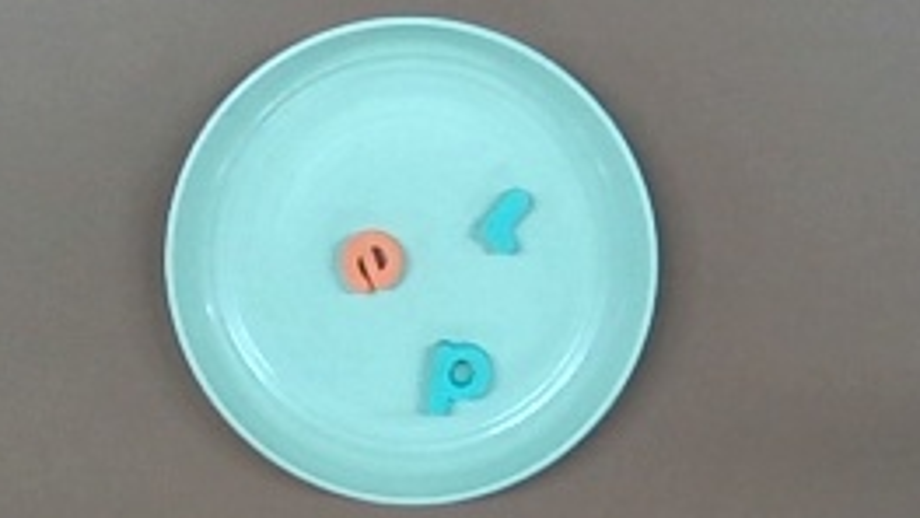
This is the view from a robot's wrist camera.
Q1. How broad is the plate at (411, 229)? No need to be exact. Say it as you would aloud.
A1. Twenty centimetres.

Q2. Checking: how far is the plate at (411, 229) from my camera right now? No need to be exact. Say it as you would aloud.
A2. Fifty-six centimetres.

